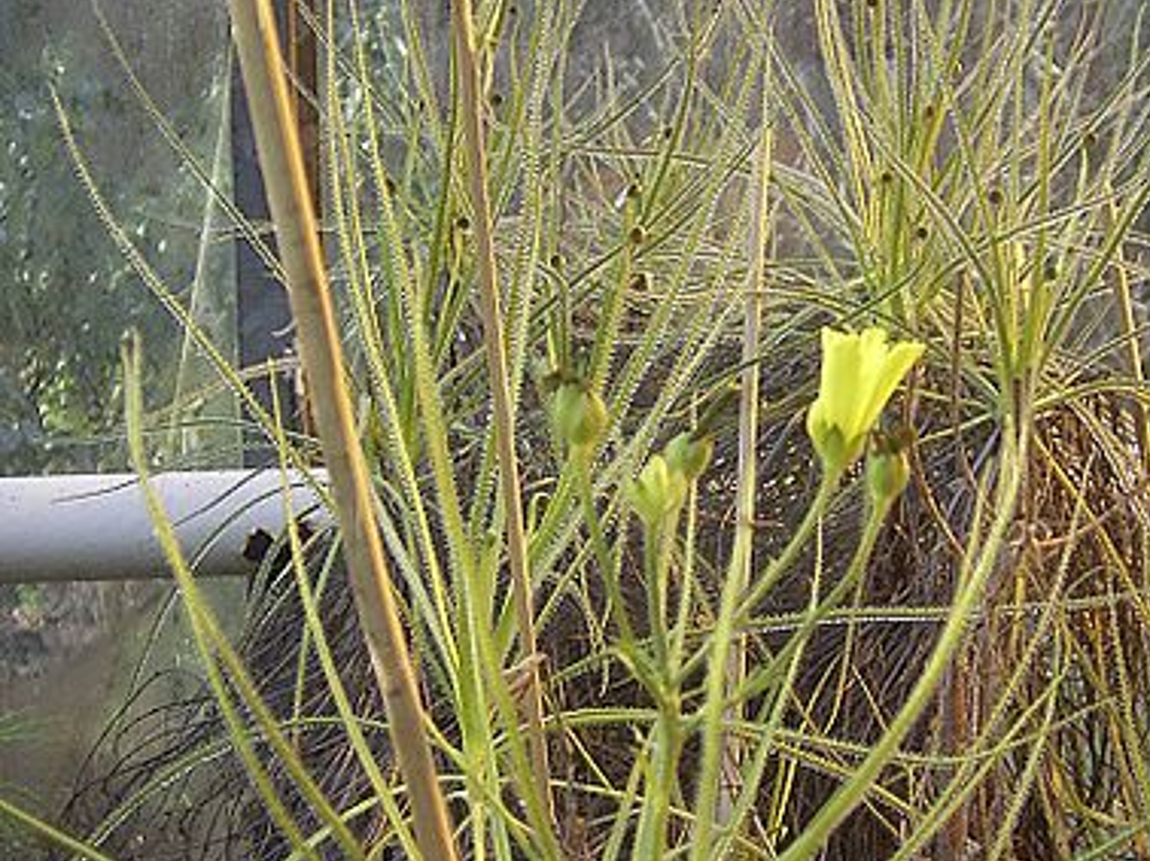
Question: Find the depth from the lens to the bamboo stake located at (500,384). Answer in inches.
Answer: 36in

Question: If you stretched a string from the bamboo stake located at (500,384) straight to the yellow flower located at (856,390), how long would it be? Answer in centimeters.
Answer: 15cm

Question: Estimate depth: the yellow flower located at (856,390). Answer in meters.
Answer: 0.79m

